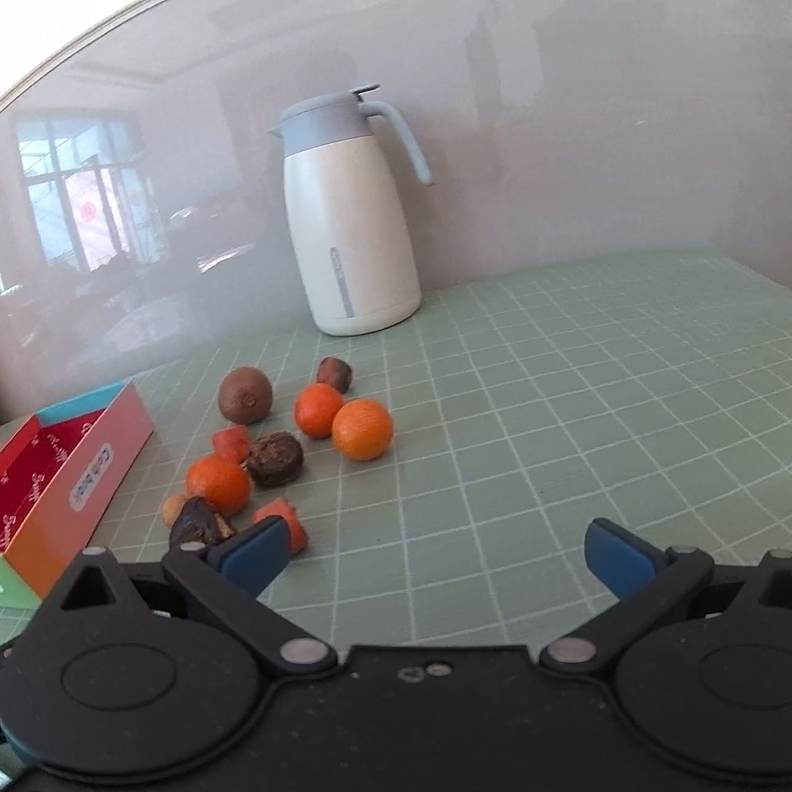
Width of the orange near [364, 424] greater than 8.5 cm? No.
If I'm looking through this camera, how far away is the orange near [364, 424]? Its depth is about 27.2 cm.
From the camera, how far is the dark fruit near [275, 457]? Close to 27.6 cm.
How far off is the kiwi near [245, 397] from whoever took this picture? The kiwi near [245, 397] sits about 33.3 cm away.
